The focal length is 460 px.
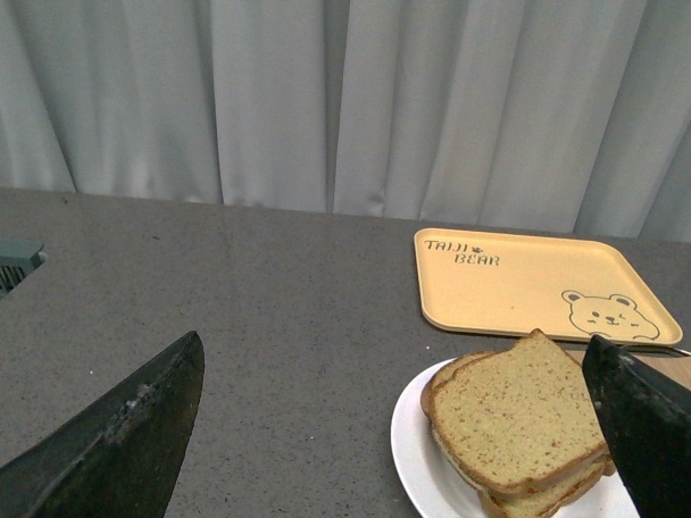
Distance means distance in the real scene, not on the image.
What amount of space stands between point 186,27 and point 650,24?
0.62 meters

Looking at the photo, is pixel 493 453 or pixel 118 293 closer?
pixel 493 453

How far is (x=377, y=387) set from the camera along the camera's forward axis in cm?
44.9

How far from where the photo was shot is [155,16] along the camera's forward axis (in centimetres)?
60.7

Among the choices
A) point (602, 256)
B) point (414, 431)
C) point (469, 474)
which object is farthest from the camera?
point (602, 256)

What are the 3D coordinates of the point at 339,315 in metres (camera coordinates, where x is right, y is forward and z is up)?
(-0.007, 0.545, -0.068)

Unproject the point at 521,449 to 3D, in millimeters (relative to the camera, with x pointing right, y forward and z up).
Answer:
(128, 325, -139)

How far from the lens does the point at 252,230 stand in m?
0.71

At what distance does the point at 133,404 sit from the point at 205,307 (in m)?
0.49

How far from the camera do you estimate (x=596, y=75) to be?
607 mm

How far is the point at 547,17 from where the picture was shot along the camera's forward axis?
580mm

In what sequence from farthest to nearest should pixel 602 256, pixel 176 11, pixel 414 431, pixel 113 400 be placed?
1. pixel 602 256
2. pixel 176 11
3. pixel 414 431
4. pixel 113 400

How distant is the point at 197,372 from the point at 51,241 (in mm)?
679

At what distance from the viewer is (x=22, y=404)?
411 mm

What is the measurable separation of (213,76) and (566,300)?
58.6cm

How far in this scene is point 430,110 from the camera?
25.75 inches

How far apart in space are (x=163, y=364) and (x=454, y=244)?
0.65 metres

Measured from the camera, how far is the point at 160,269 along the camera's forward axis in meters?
0.60

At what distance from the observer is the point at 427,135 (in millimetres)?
673

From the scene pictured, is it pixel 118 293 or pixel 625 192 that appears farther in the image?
pixel 625 192

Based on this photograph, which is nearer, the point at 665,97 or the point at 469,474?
the point at 469,474

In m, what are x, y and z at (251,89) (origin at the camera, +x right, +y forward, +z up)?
(-0.135, 0.655, 0.244)

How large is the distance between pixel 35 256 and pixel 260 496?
483 mm
